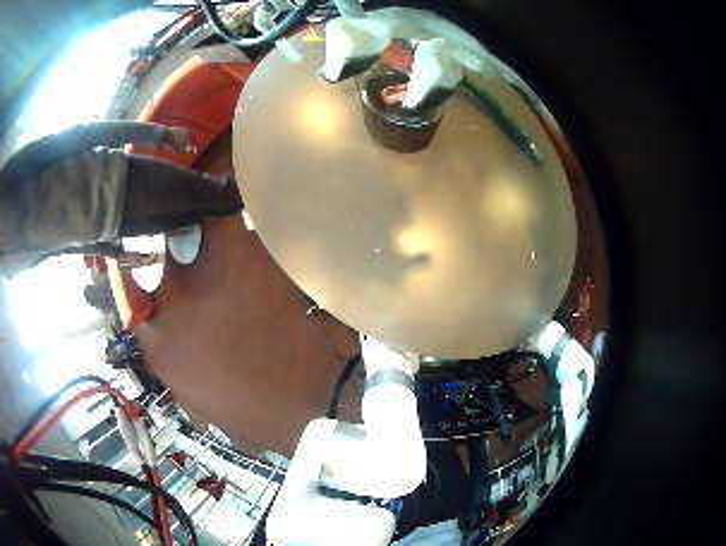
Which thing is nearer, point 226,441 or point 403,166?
point 403,166

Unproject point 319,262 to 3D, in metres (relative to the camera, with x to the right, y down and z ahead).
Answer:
(-0.077, -0.021, 0.324)

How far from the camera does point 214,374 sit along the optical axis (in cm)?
131.0

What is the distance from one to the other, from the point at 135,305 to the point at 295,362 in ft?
6.51

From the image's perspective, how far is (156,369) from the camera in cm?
147.8

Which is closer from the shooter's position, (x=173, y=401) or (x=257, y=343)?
(x=257, y=343)

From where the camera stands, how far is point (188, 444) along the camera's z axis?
124.4 cm

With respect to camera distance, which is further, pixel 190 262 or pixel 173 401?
pixel 173 401

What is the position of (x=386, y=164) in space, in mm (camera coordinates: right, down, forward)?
(51, -180, 291)

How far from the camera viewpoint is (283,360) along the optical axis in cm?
120.4

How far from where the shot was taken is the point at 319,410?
1.28m

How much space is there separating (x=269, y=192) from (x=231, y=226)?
105.7cm

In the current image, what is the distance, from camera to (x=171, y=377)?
4.741 ft

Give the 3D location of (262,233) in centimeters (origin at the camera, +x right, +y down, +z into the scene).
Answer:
(-19.2, -8.6, 31.7)

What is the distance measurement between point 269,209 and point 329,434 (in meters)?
0.39

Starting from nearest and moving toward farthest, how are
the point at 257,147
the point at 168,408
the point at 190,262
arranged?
the point at 257,147
the point at 190,262
the point at 168,408

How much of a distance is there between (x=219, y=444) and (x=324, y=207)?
13.884 feet

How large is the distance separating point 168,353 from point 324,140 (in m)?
3.11

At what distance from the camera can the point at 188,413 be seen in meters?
1.62

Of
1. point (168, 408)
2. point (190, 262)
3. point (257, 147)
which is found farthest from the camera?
point (168, 408)

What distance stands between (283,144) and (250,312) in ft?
4.07

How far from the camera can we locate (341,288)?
332mm

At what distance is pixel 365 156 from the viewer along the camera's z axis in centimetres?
29.0
